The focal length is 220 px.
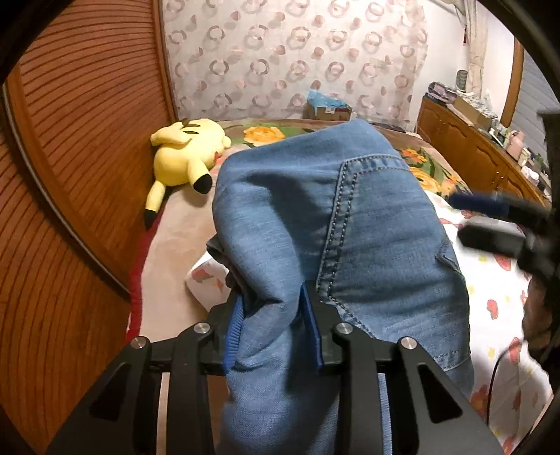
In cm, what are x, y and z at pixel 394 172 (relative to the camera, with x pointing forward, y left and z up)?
(10.9, -7.0, 3.7)

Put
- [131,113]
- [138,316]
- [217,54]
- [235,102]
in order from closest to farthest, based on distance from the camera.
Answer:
[138,316] < [131,113] < [217,54] < [235,102]

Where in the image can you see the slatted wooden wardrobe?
(70,147)

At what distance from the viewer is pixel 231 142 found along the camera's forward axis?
0.904m

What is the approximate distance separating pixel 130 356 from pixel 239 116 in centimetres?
197.7

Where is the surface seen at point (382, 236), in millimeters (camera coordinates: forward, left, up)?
(108, -59, -1)

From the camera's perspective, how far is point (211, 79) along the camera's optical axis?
1.396 m

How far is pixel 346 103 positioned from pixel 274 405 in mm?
2070

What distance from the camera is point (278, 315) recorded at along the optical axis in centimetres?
9.9

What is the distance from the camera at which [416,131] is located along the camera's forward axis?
1.667 meters

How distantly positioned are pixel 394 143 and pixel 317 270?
49.22 inches

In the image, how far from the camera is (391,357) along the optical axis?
64mm

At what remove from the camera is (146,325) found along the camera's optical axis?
15.76 inches

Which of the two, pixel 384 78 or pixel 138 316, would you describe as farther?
pixel 384 78

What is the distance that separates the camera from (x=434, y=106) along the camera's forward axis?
4.311ft

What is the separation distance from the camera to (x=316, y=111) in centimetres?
145.2

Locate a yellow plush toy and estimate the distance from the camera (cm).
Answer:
(186,158), 60.7 cm

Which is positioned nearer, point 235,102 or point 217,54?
point 217,54

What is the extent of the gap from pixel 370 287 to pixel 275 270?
53 millimetres

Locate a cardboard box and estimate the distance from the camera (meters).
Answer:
[329,110], 1.446 meters
